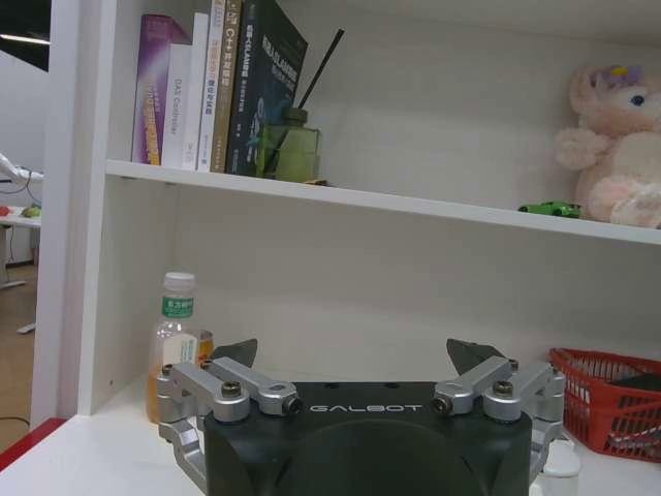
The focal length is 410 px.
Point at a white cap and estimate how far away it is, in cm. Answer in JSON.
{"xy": [176, 281], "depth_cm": 54.5}
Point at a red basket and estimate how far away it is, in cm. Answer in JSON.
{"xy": [614, 419], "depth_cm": 60.6}
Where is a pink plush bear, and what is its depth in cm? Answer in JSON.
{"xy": [614, 145], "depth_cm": 63.6}
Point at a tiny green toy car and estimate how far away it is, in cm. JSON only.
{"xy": [559, 209], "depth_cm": 55.4}
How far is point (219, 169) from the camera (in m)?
0.56
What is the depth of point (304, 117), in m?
0.62
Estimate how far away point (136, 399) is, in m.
0.61
